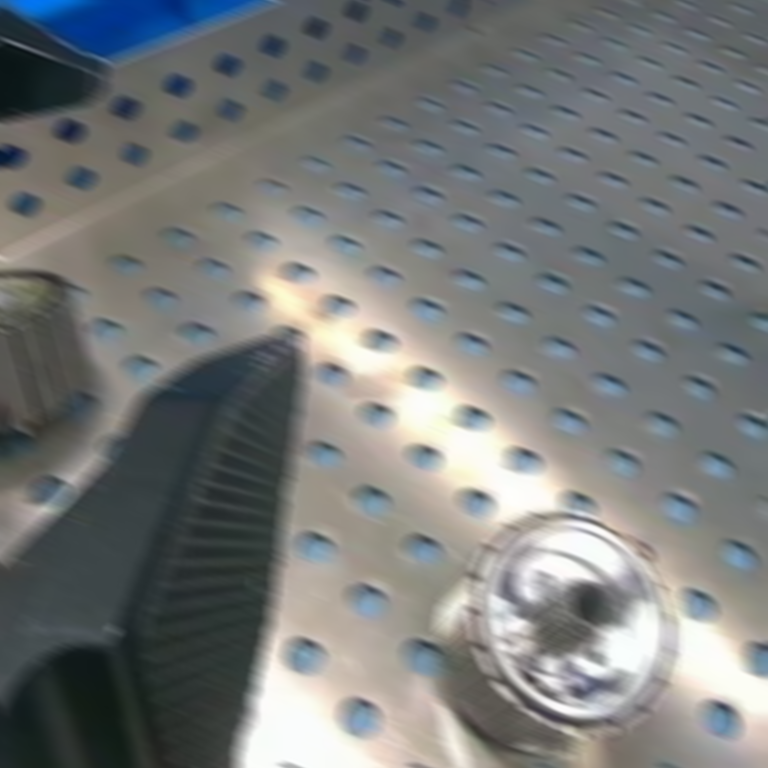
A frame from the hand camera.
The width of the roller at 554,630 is 0.046 m.
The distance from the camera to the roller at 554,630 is 0.161 m.
